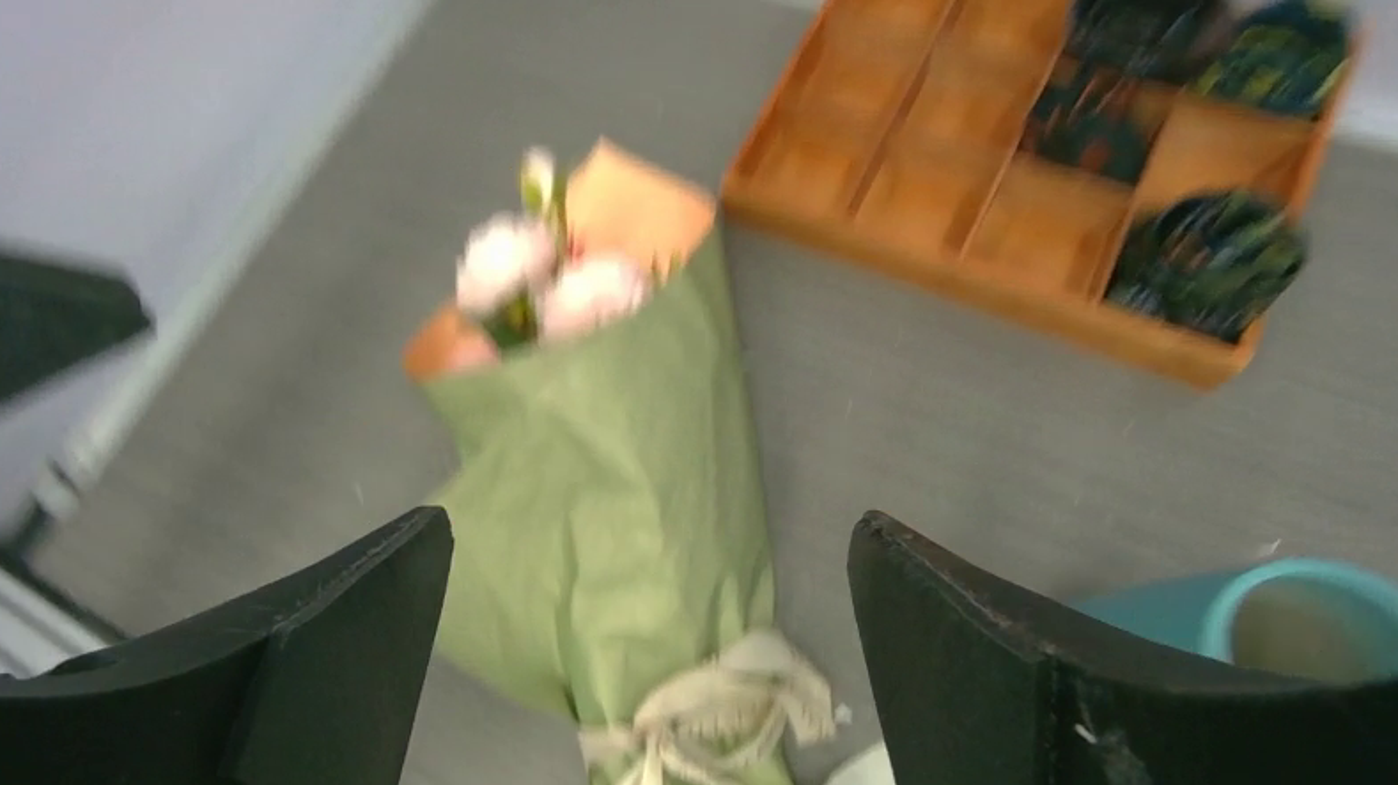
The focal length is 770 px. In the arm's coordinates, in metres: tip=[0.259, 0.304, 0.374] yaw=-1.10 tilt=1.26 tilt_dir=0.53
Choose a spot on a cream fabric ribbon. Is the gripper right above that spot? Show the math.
Cream fabric ribbon: at (753, 695)
Spot straight below the gripper: (743, 666)
Offset right in the picture ≈ 0.004 m
Offset up in the picture ≈ -0.016 m
Picture right, in the arm's axes = (cos(yaw), sin(yaw)) = (cos(-1.10), sin(-1.10)) = (0.454, -0.891)
Picture up, in the arm's axes = (-sin(yaw), cos(yaw)) = (0.891, 0.454)
Move = offset right · picture right + offset up · picture up = 0.004 · (0.454, -0.891) + (-0.016) · (0.891, 0.454) = (-0.012, -0.011) m
Target = tip + move = (0.259, 0.304) + (-0.012, -0.011) = (0.247, 0.293) m
Length of the move = √((-0.012)² + (-0.011)²) = 0.016 m
Lined up (within 0.02 m)? 0.016 < 0.02, so yes
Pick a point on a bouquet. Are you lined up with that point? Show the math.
Bouquet: at (576, 358)
Spot straight below the gripper: (743, 666)
Offset right in the picture ≈ -0.075 m
Offset up in the picture ≈ 0.147 m
Picture right, in the arm's axes = (cos(yaw), sin(yaw)) = (cos(-1.10), sin(-1.10)) = (0.454, -0.891)
Picture up, in the arm's axes = (-sin(yaw), cos(yaw)) = (0.891, 0.454)
Move = offset right · picture right + offset up · picture up = -0.075 · (0.454, -0.891) + 0.147 · (0.891, 0.454) = (0.097, 0.134) m
Target = tip + move = (0.259, 0.304) + (0.097, 0.134) = (0.356, 0.438) m
Length of the move = √(0.097² + 0.134²) = 0.165 m
Lined up (within 0.02 m)? 0.165 ≥ 0.02, so no
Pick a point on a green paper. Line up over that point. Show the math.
Green paper: at (603, 495)
Spot straight below the gripper: (743, 666)
Offset right in the picture ≈ -0.070 m
Offset up in the picture ≈ 0.086 m
Picture right, in the arm's axes = (cos(yaw), sin(yaw)) = (cos(-1.10), sin(-1.10)) = (0.454, -0.891)
Picture up, in the arm's axes = (-sin(yaw), cos(yaw)) = (0.891, 0.454)
Move = offset right · picture right + offset up · picture up = -0.070 · (0.454, -0.891) + 0.086 · (0.891, 0.454) = (0.045, 0.101) m
Target = tip + move = (0.259, 0.304) + (0.045, 0.101) = (0.304, 0.405) m
Length of the move = √(0.045² + 0.101²) = 0.111 m
Already lined up (within 0.02 m)? 0.111 ≥ 0.02, so no
